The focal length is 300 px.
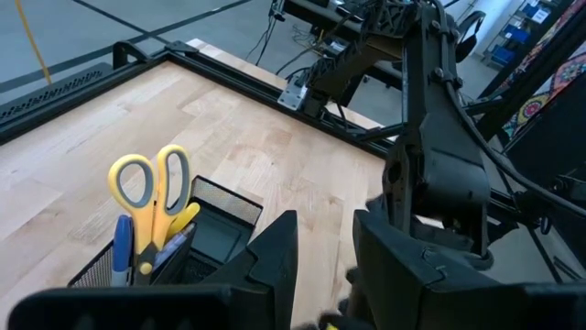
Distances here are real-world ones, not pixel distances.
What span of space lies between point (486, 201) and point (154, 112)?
0.532 meters

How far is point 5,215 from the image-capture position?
1.080 feet

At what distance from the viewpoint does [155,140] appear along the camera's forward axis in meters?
0.494

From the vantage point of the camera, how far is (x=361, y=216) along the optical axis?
0.099m

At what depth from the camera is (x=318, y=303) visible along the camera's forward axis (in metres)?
0.389

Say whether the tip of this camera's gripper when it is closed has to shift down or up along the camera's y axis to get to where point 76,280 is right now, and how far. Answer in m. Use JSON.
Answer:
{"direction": "down", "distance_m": 0.077}

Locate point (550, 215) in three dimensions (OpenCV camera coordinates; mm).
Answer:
(628, 117, 720)

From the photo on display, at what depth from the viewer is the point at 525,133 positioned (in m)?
3.205

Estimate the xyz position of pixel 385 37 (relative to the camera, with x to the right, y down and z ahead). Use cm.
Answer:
(11.3, -16.3, 36.7)

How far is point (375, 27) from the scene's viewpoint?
1.224 feet

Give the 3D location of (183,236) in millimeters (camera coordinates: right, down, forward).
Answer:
(-107, 66, 283)

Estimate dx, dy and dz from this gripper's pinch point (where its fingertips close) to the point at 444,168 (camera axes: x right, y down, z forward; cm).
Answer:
(10.0, -1.9, 10.9)

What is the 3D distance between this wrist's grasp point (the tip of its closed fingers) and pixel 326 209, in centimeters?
42.1

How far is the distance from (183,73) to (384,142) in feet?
1.670

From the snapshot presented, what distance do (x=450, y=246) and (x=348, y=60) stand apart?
0.403 metres

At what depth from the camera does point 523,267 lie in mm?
2044

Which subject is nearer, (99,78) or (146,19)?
(99,78)

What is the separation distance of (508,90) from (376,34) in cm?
37.8

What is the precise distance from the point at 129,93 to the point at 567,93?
3823 mm

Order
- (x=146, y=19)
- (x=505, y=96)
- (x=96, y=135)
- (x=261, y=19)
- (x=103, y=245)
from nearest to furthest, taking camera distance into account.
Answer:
(x=103, y=245) → (x=96, y=135) → (x=505, y=96) → (x=146, y=19) → (x=261, y=19)

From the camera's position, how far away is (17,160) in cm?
38.0

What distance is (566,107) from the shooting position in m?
2.834

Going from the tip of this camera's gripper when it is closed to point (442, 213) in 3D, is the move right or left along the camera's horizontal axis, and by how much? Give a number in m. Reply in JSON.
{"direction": "right", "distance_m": 0.104}

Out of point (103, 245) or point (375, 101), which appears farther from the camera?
point (375, 101)

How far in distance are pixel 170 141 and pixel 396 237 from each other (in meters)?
0.493

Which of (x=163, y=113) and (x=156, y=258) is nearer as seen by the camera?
(x=156, y=258)

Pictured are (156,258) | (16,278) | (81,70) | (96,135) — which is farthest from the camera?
(81,70)
